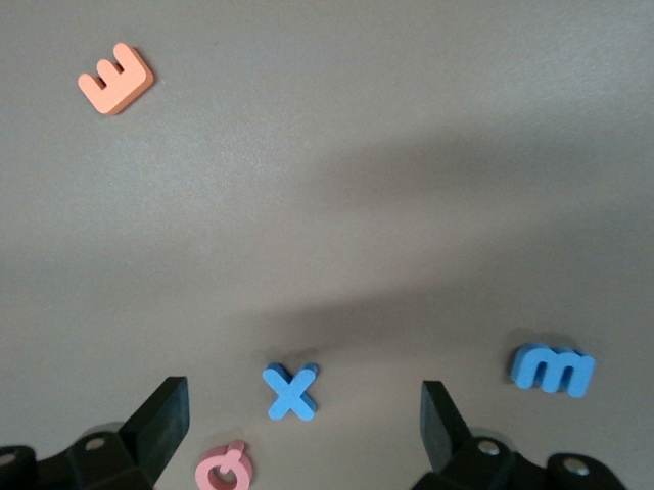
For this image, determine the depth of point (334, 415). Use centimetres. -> Approx. 22.8 centimetres.
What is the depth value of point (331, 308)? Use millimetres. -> Approx. 214 millimetres.
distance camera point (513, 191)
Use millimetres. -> Approx. 195 millimetres.
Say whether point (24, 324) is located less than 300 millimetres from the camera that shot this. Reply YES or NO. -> YES.
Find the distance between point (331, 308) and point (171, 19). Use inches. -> Approx. 6.4 inches.
